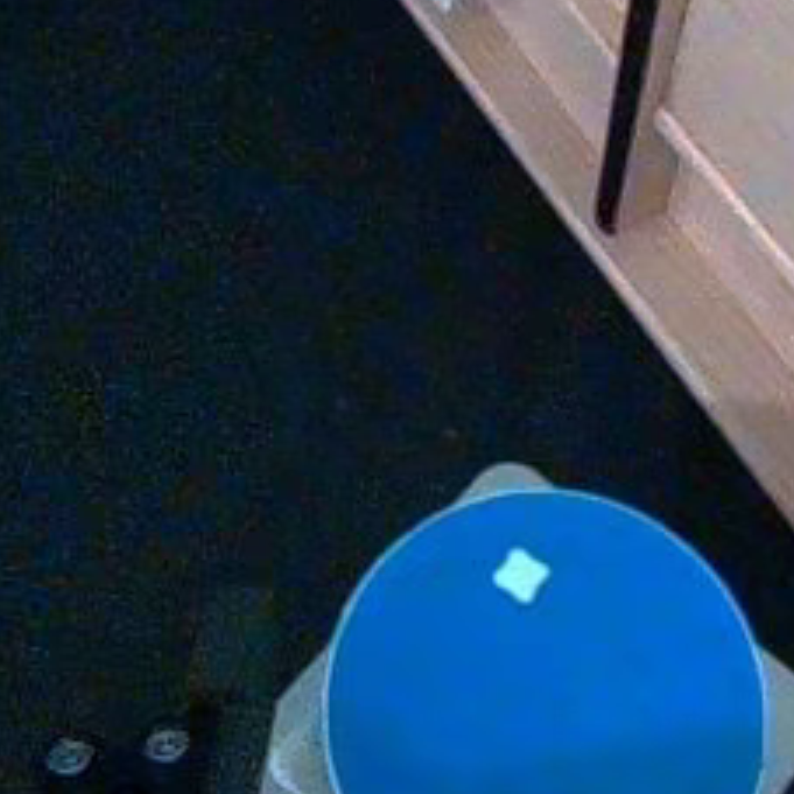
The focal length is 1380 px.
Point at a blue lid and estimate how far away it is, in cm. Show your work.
Position in the image: (547, 666)
Edges: (325, 709), (759, 694)
Span in the image = √((759 − 325)² + (709 − 694)²) = 434 px
True span ≈ 5.2 cm
Distance from the camera = focal length × true span / span in the image = 1380 × 5.2 / 434 = 16.5 cm
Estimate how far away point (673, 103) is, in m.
0.222
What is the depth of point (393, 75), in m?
0.282
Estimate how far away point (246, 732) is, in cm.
13.9
